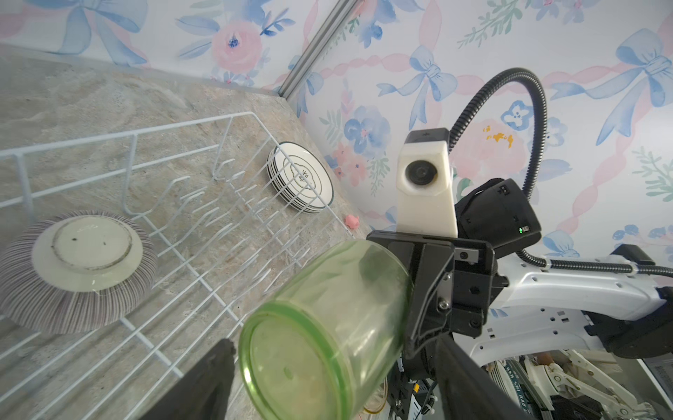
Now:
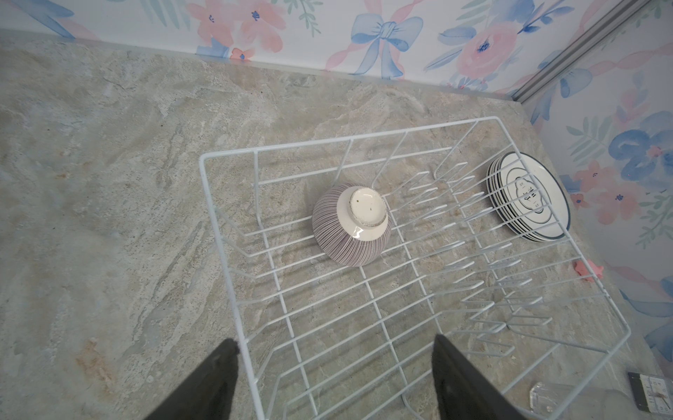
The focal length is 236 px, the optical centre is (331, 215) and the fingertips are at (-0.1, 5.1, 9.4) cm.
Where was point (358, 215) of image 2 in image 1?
[77, 260]
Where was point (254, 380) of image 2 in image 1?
out of view
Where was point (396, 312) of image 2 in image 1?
[195, 341]
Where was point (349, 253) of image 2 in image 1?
[85, 314]
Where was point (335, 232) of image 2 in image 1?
[41, 296]
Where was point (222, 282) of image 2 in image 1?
out of view
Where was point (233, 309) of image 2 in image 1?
out of view
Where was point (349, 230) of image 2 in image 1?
[69, 285]
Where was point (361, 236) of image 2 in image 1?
[98, 283]
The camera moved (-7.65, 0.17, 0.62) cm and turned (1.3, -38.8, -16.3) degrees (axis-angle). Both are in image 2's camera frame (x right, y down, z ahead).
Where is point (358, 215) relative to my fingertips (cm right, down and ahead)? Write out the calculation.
Match in image 1: (77, 260)
Lens distortion: small
Without the rotation = (77, 260) rotated by (-1.3, 38.8, 16.3) degrees = (293, 219)
Shift in x = 293 - 358 = -65 px
Pixels from centre = 293 - 331 = -38 px
Depth = (focal length * move right - pixels from centre * move ahead) / shift = (236 * (-7.65) - (-38) * 0.62) / (-65) = (-1805.4 - (-23.56)) / (-65) = -1781.84 / (-65) = 27.4 cm
Right of the camera = (x - centre x) * depth / focal length = (358 - 331) * 27.4 / 236 = 3.1 cm
Down from the camera = (y - centre y) * depth / focal length = (215 - 215) * 27.4 / 236 = 0.0 cm
From the fingertips = (right, down, depth) - fingertips = (3.1, 0.0, 27.4) - (-0.1, 5.1, 9.4) = (3.2, -5.1, 18.0) cm
Between the fingers? no
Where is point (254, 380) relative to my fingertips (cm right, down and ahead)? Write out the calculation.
Match in image 1: out of view, so can't triangulate
Depth by eye: about 16.8 cm
Right of the camera: about -5.4 cm
Down from the camera: about 11.0 cm
From the fingertips = (right, down, depth) - fingertips = (-5.4, 11.0, 16.8) - (-0.1, 5.1, 9.4) = (-5.3, 5.9, 7.4) cm
Between the fingers? no
